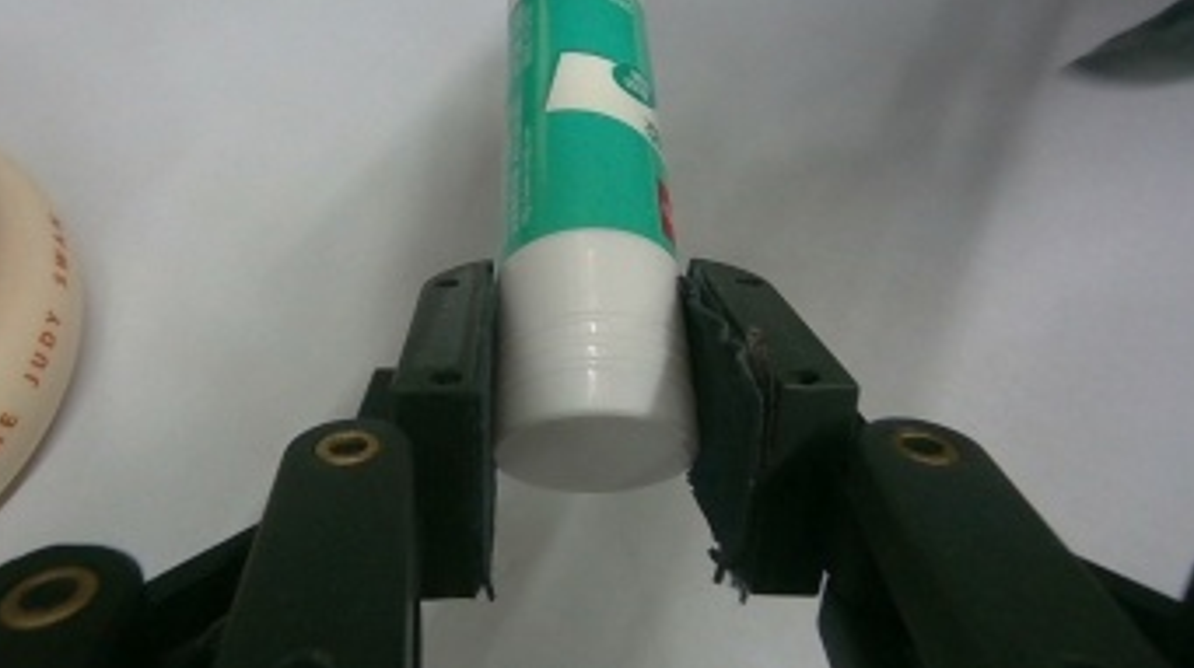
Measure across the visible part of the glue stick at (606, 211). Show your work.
Real span ≈ 2.0 cm
Edge pixels: (507, 210), (671, 213)
Span in pixels = √((671 − 507)² + (213 − 210)²) = 164 px
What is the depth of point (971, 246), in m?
0.178
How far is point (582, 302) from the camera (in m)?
0.082
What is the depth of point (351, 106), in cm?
19.3
